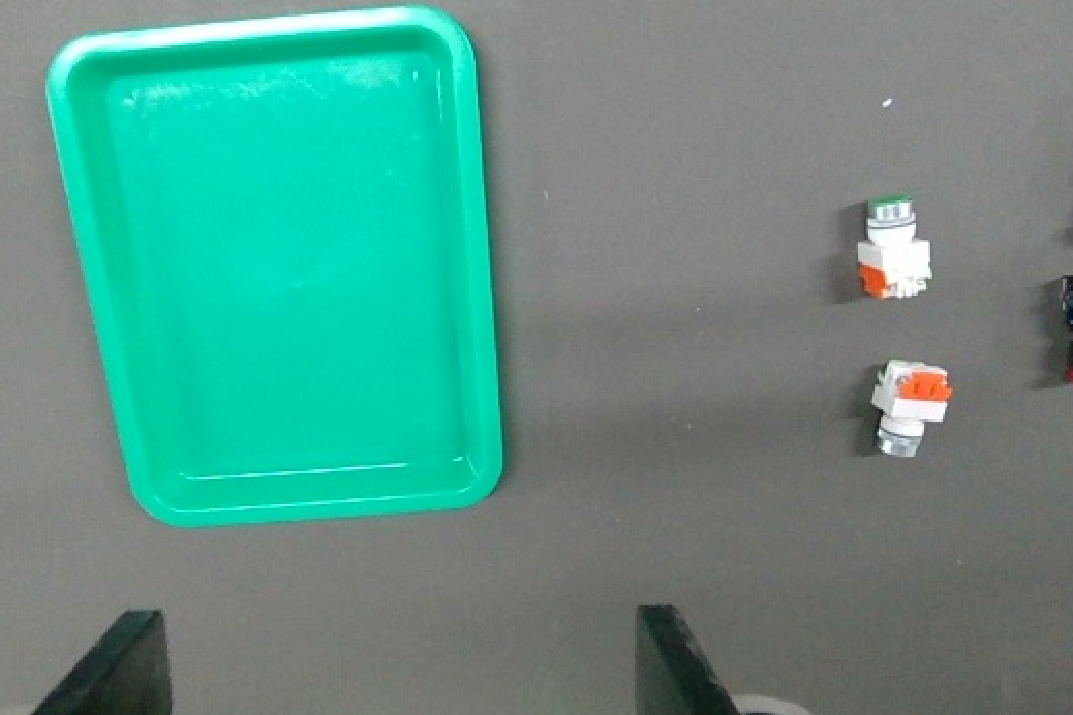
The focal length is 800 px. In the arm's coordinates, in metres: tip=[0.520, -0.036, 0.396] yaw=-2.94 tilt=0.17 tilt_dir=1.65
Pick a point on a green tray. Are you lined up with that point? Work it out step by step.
Green tray: pixel (273, 29)
Spot straight below the gripper: (451, 300)
Offset right in the image ≈ -0.103 m
Offset up in the image ≈ 0.173 m
Image right, in the arm's axes = (cos(yaw), sin(yaw)) = (cos(-2.94), sin(-2.94)) = (-0.980, -0.200)
Image up, in the arm's axes = (-sin(yaw), cos(yaw)) = (0.200, -0.980)
Move = offset right * image right + offset up * image up = -0.103 * (-0.980, -0.200) + 0.173 * (0.200, -0.980) = (0.136, -0.149) m
Goal = tip + move = (0.520, -0.036) + (0.136, -0.149) = (0.656, -0.185) m
Length of the move = sqrt(0.136^2 + (-0.149)^2) = 0.202 m
Lined up (within 0.02 m)? 0.202 >= 0.02, so no
